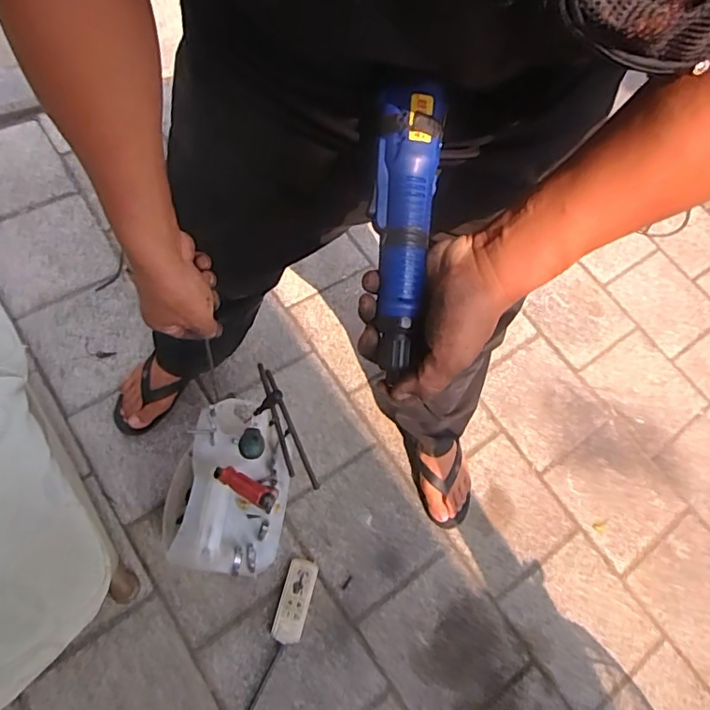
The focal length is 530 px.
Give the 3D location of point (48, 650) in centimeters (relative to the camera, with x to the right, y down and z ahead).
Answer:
(-31.6, 30.4, 54.2)

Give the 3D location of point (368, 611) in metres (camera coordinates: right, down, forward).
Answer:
(0.025, 0.474, 0.974)

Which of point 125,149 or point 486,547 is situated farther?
point 486,547

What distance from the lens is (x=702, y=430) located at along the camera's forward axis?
1.236m

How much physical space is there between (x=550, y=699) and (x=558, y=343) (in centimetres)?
73.0

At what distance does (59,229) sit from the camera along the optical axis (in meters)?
1.178

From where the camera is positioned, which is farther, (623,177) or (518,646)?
(518,646)

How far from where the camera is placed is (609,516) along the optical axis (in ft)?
3.637

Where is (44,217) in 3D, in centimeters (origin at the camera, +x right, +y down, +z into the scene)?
(-69.5, -30.8, 117.9)

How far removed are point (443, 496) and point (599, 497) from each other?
360 millimetres

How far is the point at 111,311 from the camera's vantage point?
113.1 centimetres

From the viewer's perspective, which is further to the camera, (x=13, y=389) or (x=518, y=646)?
(x=518, y=646)

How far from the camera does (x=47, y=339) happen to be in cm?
107.0

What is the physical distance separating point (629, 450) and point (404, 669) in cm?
67.4

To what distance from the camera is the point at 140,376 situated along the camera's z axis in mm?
1054

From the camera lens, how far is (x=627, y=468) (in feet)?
3.796

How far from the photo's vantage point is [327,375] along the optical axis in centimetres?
116.7

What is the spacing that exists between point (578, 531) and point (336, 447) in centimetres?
52.9

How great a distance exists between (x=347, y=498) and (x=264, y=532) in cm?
32.7

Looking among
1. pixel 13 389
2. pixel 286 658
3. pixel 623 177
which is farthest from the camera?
pixel 286 658

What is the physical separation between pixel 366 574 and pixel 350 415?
0.318 meters

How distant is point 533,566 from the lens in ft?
3.419

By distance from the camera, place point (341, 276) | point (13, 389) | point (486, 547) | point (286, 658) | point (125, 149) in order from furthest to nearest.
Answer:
point (341, 276), point (486, 547), point (286, 658), point (13, 389), point (125, 149)
